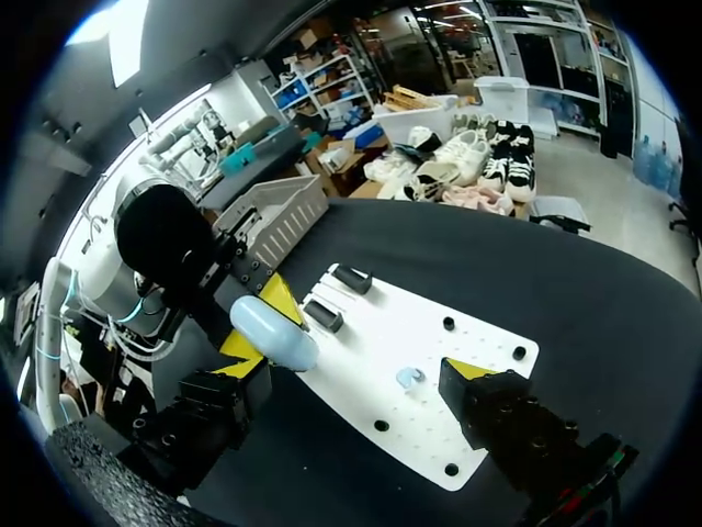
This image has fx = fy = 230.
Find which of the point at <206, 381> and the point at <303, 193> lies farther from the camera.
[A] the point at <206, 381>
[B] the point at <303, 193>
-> [B] the point at <303, 193>
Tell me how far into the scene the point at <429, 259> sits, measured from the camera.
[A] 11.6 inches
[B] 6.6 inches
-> [A] 11.6 inches
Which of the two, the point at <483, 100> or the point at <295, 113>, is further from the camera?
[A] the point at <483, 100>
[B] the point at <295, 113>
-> [B] the point at <295, 113>
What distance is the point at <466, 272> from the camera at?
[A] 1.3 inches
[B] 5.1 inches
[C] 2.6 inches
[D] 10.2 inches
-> [D] 10.2 inches
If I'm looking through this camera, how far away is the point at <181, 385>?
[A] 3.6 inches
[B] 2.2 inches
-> [B] 2.2 inches
